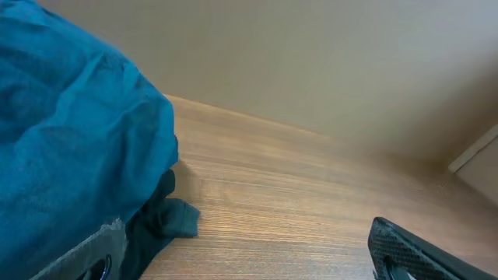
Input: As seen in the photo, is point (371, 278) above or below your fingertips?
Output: Below
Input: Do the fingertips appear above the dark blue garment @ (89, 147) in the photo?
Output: No
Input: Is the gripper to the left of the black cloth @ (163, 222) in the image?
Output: No
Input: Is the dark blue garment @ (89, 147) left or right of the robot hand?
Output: left
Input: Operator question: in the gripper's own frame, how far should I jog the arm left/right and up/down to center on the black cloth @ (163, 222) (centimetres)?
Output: 9.2 to the left; 12.6 down
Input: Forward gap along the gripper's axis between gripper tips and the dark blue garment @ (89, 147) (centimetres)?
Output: 8.1
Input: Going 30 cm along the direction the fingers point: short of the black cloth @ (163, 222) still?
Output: No
